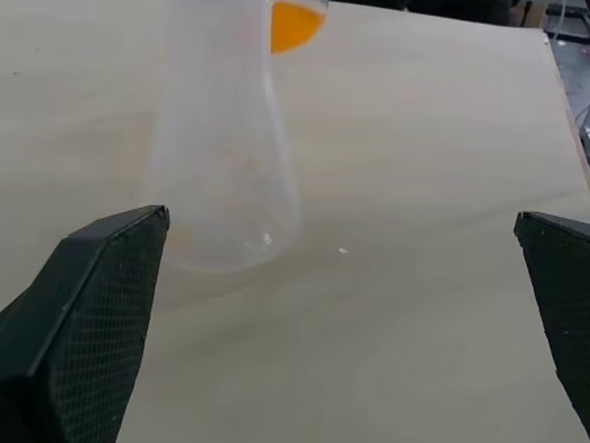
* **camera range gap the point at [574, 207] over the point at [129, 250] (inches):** 11
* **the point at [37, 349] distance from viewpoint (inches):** 2
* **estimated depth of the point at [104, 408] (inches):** 3
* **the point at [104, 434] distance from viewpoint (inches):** 3
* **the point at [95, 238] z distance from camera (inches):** 3
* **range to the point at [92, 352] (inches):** 3
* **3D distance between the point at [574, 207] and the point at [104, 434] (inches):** 14
